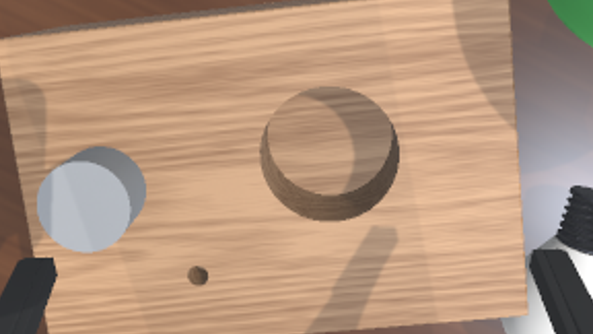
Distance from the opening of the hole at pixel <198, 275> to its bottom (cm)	1.1 cm
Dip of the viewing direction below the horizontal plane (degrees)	74 degrees
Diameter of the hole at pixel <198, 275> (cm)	0.6 cm
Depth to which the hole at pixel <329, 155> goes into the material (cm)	2.4 cm
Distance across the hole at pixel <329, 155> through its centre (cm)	3.7 cm
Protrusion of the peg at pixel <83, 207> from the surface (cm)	1.5 cm
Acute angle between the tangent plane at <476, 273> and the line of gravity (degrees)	90 degrees
